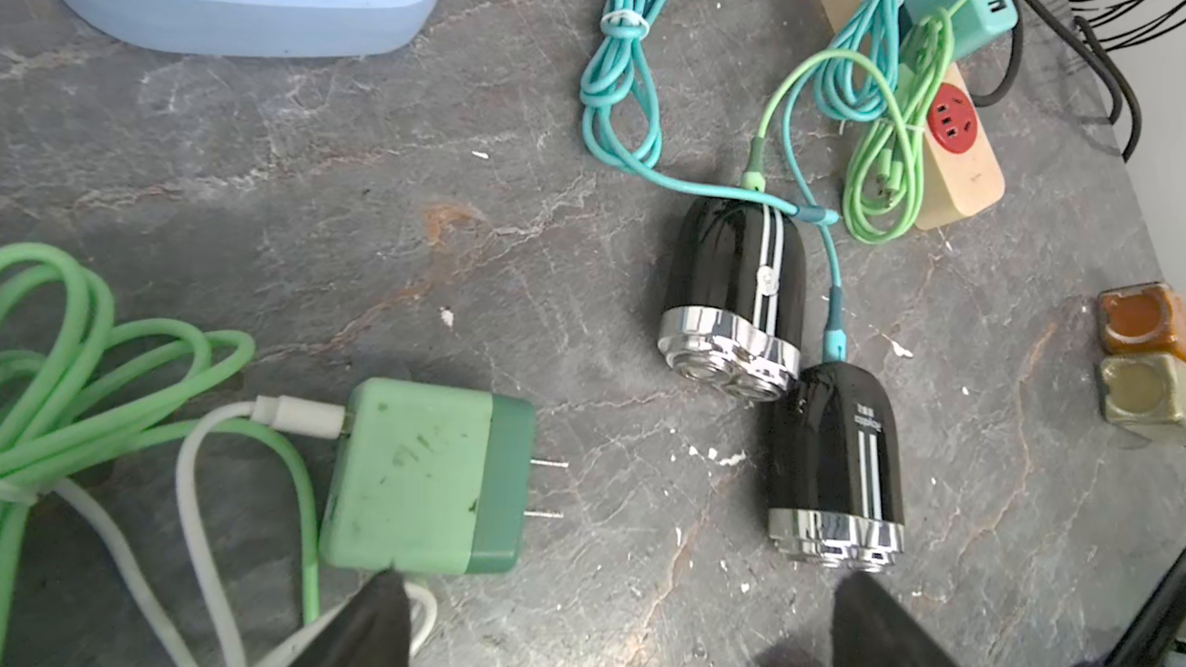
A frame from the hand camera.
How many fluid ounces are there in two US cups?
There are 16 US fluid ounces in two US cups.
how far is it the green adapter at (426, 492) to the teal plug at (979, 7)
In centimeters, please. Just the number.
29.0
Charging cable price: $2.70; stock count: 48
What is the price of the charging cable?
The charging cable costs $2.70.
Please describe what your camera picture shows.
A grey marbled surface holds two shiny black devices with chrome ends, bundled green, teal and white cables, a green charger block, a power strip and a few other small items.
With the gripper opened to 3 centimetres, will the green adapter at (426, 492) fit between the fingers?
no
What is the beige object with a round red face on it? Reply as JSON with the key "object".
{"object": "power strip"}
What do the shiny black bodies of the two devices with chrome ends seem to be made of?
Glossy plastic
